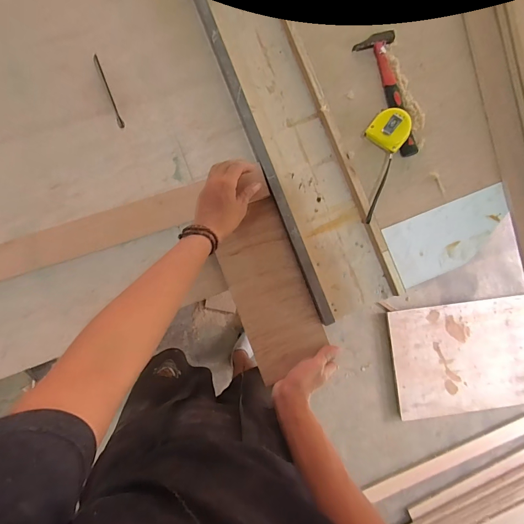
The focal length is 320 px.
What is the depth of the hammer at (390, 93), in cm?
61.1
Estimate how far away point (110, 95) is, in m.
0.60
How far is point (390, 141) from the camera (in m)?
0.56
